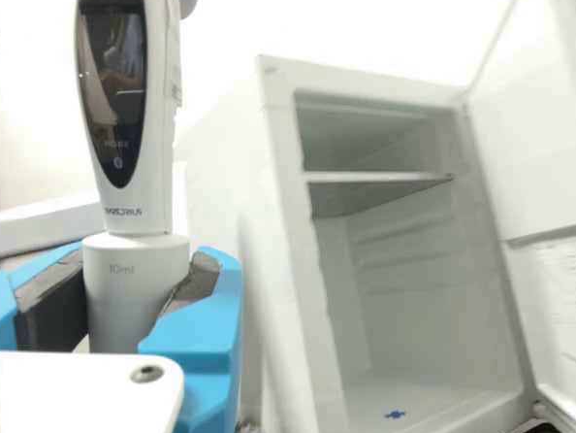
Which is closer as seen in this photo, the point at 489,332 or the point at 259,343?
the point at 259,343

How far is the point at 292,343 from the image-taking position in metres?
0.390

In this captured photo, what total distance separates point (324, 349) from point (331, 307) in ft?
1.161

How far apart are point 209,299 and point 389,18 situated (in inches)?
27.77

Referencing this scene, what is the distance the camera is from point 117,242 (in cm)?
10.8

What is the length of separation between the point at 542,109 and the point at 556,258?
0.484 feet

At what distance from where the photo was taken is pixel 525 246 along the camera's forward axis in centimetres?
47.9

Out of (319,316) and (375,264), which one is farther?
(375,264)

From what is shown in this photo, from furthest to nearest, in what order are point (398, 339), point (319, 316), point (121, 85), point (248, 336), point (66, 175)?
point (66, 175) → point (398, 339) → point (248, 336) → point (319, 316) → point (121, 85)

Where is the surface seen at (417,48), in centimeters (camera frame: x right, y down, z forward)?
(19.6, -25.6, 65.1)

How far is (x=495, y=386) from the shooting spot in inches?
21.37

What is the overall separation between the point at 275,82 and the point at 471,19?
323 mm

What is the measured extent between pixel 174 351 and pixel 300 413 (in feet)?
1.140

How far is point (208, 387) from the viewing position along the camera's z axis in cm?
7.3

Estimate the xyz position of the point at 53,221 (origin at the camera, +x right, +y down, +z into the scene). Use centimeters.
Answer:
(-24.3, 0.6, 44.1)

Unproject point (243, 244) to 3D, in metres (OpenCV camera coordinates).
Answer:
(-0.048, 0.030, 0.461)

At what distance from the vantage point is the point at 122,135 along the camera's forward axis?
10.5 centimetres

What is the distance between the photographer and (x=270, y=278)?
41.6 centimetres

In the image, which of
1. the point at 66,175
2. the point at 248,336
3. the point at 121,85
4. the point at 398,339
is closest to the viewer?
the point at 121,85

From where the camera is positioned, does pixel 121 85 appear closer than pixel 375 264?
Yes

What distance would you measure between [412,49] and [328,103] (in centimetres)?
26.4

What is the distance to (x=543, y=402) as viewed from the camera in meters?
0.511

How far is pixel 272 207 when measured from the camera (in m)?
0.404
